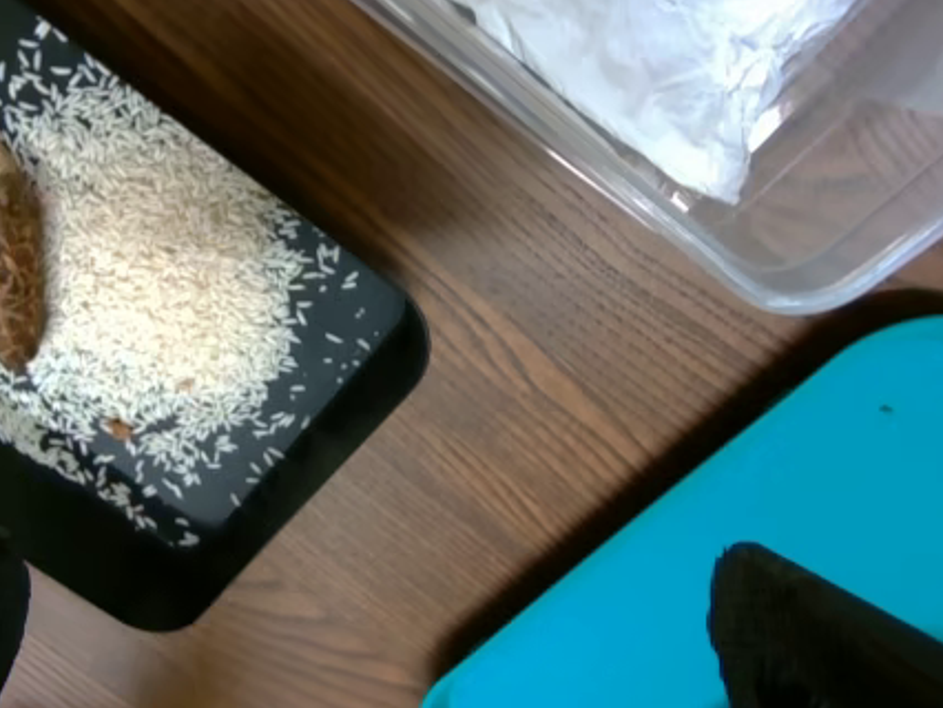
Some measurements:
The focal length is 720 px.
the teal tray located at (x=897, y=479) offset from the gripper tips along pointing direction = 15.2 cm.
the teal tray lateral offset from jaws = Right 20.6 cm.
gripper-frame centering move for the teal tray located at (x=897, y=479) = Right 20.6 cm; down 10.8 cm.
